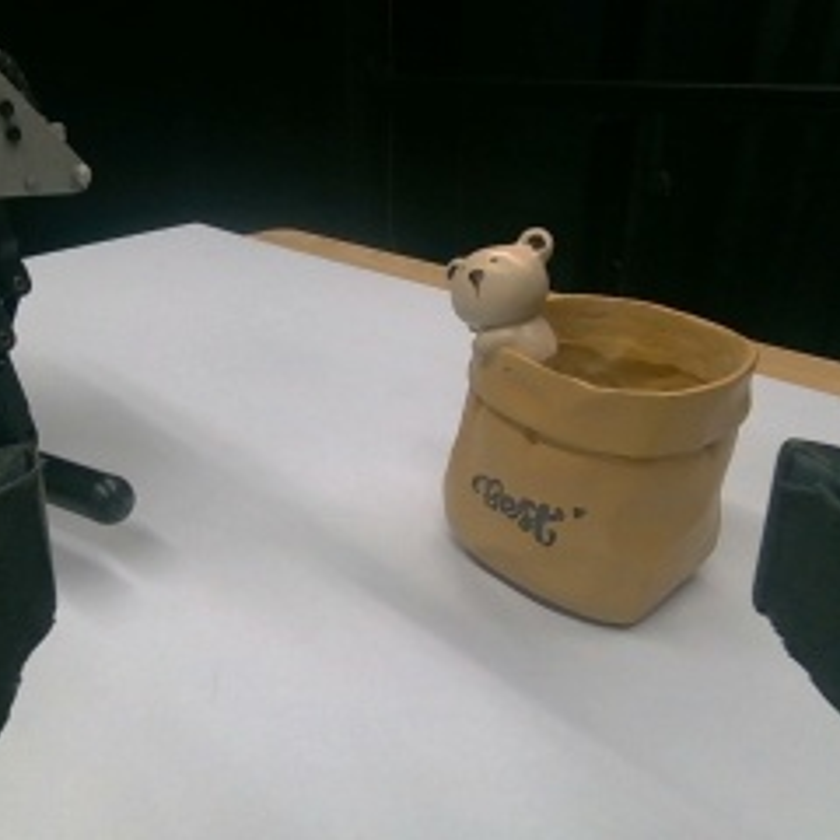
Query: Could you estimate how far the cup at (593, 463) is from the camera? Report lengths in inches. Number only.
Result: 7.9
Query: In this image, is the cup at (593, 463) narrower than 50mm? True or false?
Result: False
